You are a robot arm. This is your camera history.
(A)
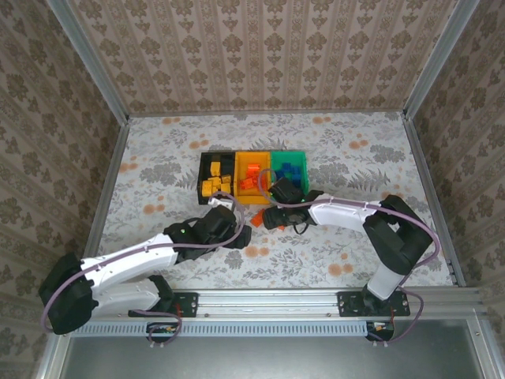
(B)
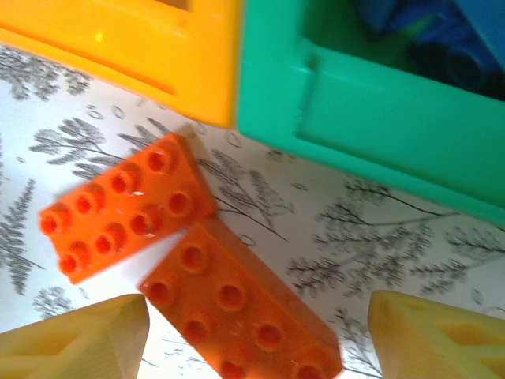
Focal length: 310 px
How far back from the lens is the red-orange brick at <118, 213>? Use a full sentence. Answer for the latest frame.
The z-distance from the camera to the red-orange brick at <118, 213> is 4.3 inches.
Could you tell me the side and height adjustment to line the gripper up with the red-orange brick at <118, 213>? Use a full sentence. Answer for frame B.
To point right at the red-orange brick at <118, 213>, I need to shift 2.0 inches to the left and 0.7 inches up.
